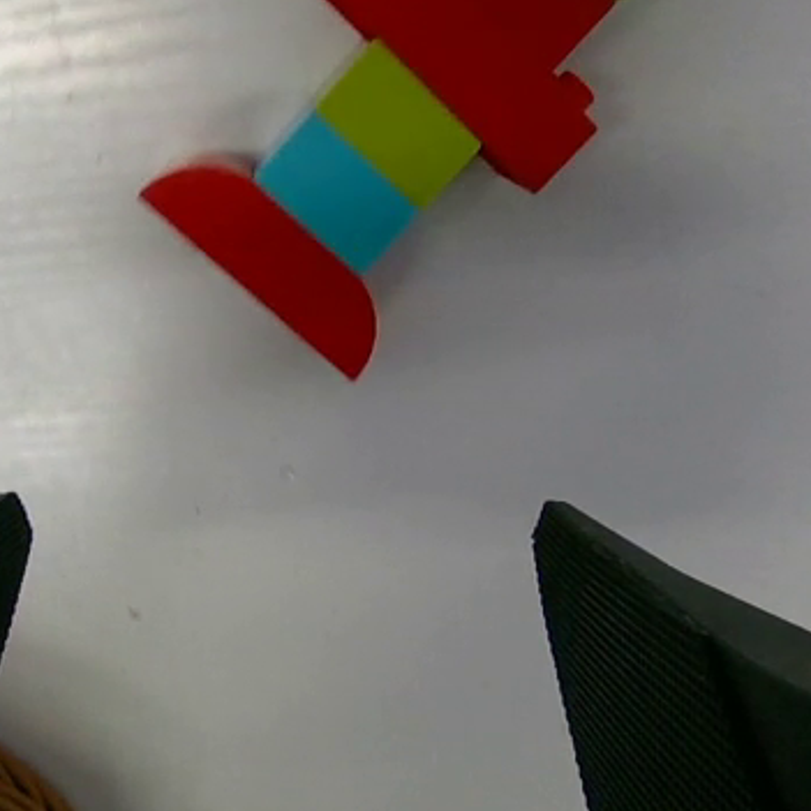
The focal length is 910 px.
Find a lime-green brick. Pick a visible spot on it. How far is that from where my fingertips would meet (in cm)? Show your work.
Where the fingertips would meet: pixel (277, 513), depth ≈ 14.9 cm
Lime-green brick: pixel (380, 109), depth ≈ 18.5 cm
Forward = object depth - fingertip depth = 18.5 - 14.9 = 3.6 cm
Right of the fingertips ≈ 2.0 cm
Down from the fingertips ≈ -7.8 cm
Distance = sqrt(forward^2 + right^2 + down^2) = sqrt(3.6^2 + 2.0^2 + (-7.8)^2) = 8.8 cm
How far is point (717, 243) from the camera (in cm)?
22.9
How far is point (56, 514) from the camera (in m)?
0.252
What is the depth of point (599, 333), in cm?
23.7
